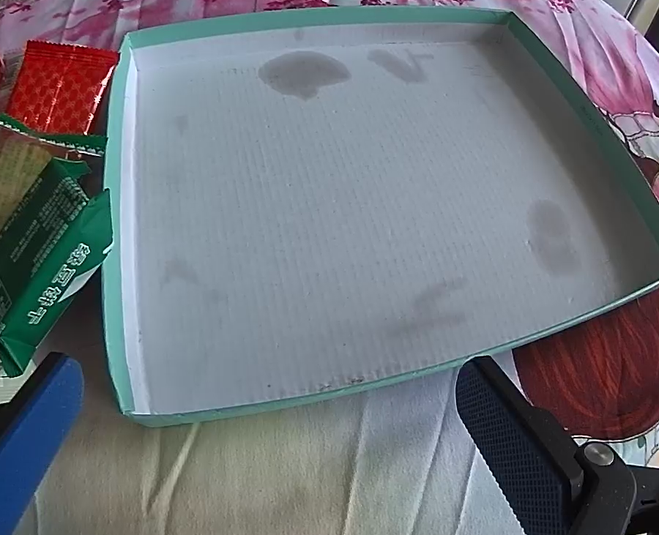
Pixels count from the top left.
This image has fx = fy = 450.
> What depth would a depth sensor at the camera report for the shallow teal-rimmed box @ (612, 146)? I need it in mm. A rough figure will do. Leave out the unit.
241
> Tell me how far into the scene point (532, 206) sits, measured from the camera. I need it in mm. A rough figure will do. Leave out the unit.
238
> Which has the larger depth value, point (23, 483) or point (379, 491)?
point (379, 491)
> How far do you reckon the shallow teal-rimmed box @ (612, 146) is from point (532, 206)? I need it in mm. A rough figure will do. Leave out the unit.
78
